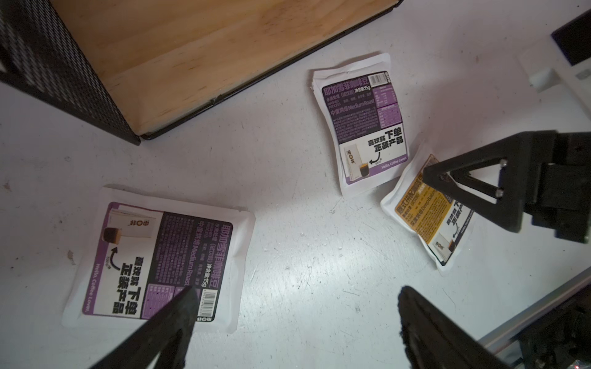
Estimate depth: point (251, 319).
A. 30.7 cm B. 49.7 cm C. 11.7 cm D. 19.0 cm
D
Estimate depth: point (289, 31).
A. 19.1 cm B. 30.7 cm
A
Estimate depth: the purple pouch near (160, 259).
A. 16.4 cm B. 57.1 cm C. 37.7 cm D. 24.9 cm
A
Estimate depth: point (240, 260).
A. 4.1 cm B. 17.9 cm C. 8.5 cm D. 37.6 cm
B
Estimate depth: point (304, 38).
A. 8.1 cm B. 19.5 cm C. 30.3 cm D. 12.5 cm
B
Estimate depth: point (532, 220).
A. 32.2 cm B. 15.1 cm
B
